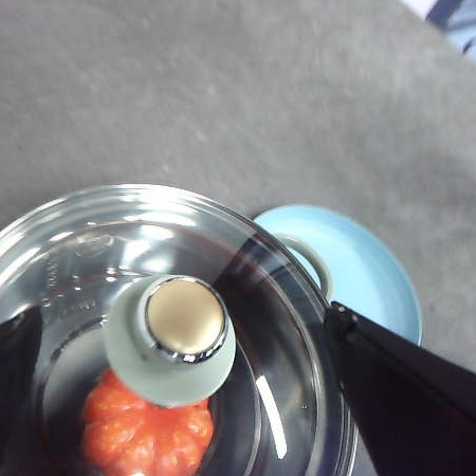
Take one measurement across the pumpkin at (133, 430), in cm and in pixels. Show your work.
Real span ≈ 7.2 cm
Edges: (84, 415), (205, 453)
Span in the image = √((205 − 84)² + (453 − 415)²) = 127 px
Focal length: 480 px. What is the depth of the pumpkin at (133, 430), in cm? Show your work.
Depth = focal length × real span / span in the image = 480 × 7.2 / 127 = 27.2 cm
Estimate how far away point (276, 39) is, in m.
0.74
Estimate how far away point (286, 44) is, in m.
0.74
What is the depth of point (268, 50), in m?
0.72
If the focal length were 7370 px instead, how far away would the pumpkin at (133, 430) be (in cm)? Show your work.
Depth = focal length × real span / span in the image = 7370 × 7.2 / 127 = 417.8 cm
